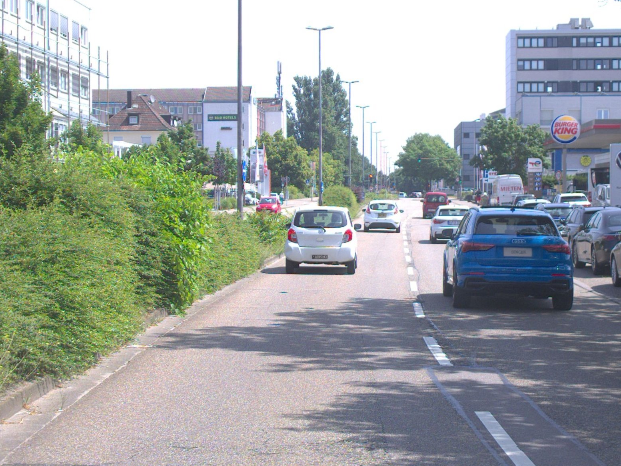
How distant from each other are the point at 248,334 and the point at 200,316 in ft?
8.83

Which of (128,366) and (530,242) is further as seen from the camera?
(530,242)

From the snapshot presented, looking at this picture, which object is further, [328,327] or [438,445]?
[328,327]

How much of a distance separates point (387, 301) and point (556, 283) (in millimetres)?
3954

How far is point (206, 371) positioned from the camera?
42.8 ft

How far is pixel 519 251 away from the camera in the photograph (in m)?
20.0

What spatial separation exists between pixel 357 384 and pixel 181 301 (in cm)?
756

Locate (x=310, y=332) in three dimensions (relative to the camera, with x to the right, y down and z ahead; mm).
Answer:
(4, 1266, 17527)

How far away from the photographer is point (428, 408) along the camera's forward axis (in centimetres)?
1102

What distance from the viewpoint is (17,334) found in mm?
10083

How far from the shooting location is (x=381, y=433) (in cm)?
973

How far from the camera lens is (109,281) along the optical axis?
42.4 feet

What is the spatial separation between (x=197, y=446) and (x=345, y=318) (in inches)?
421

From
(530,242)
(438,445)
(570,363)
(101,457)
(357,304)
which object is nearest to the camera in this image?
(101,457)

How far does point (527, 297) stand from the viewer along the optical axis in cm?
2018

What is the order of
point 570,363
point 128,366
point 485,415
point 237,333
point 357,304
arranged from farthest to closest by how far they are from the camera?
point 357,304
point 237,333
point 570,363
point 128,366
point 485,415

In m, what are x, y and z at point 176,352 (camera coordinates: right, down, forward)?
(-1.44, 1.27, 14.71)

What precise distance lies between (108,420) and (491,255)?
10.9 m

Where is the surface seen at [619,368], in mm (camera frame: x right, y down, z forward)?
(3188, 1384, 14193)

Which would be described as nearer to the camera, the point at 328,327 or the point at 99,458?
the point at 99,458

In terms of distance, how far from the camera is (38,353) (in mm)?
10111

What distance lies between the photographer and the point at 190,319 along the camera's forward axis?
62.4 ft

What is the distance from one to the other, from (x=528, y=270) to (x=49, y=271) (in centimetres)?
996
